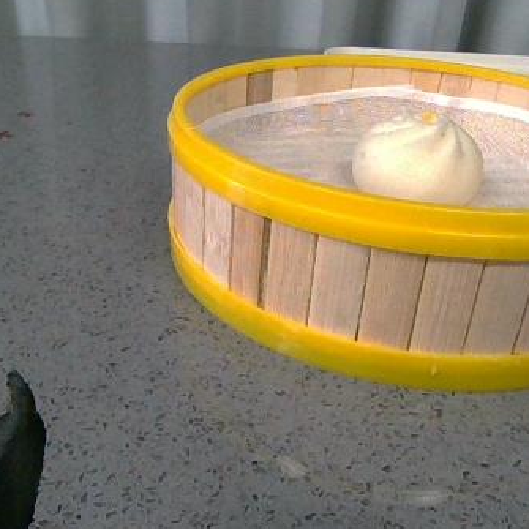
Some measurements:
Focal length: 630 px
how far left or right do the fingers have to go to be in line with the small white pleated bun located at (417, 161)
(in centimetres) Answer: 6 right
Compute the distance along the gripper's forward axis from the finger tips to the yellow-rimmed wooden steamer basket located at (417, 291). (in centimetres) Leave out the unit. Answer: 9
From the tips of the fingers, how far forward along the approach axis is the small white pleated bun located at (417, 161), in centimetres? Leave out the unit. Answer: 17
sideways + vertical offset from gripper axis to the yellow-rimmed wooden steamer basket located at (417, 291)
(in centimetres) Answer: 5 right; 3 down
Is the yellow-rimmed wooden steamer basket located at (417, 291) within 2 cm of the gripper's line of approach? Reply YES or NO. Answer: NO
